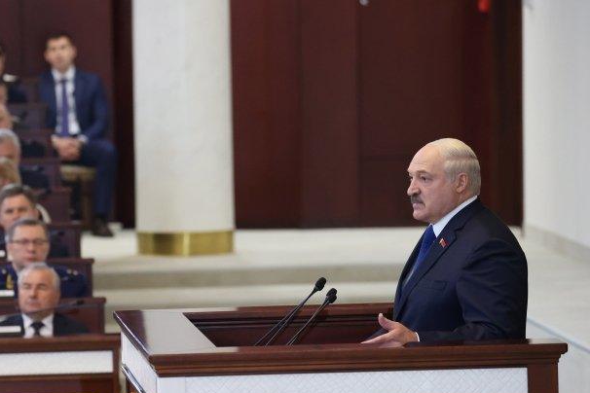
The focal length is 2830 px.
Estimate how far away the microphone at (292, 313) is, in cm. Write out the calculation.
Edge pixels: (326, 278), (260, 345)
Real span across the view ≈ 21.8 cm
Span in the image = sqrt((326 - 260)^2 + (345 - 278)^2) = 94 px
Depth = focal length * real span / span in the image = 2830 * 21.8 / 94 = 656.3 cm
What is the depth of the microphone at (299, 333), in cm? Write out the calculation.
Edge pixels: (336, 289), (292, 345)
Real span across the view ≈ 16.5 cm
Span in the image = sqrt((336 - 292)^2 + (345 - 289)^2) = 71 px
Depth = focal length * real span / span in the image = 2830 * 16.5 / 71 = 657.7 cm
